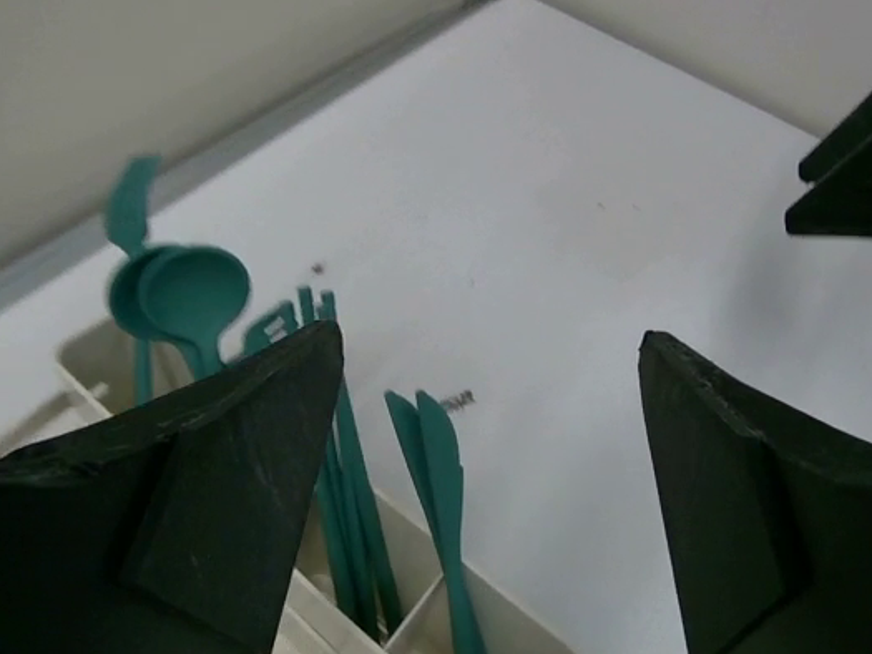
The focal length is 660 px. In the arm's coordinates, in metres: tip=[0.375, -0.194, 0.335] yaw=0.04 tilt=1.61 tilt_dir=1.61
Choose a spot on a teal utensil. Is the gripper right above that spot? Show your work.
Teal utensil: at (193, 291)
Spot straight below the gripper: (450, 537)
Offset right in the picture ≈ -0.112 m
Offset up in the picture ≈ 0.081 m
Picture right, in the arm's axes = (cos(yaw), sin(yaw)) = (cos(0.04), sin(0.04)) = (0.999, 0.040)
Picture up, in the arm's axes = (-sin(yaw), cos(yaw)) = (-0.040, 0.999)
Move = offset right × picture right + offset up × picture up = -0.112 × (0.999, 0.040) + 0.081 × (-0.040, 0.999) = (-0.115, 0.076) m
Target = tip + move = (0.375, -0.194) + (-0.115, 0.076) = (0.260, -0.118) m
Distance to move = √((-0.115)² + 0.076²) = 0.138 m
Lined up (within 0.02 m)? 0.138 ≥ 0.02, so no
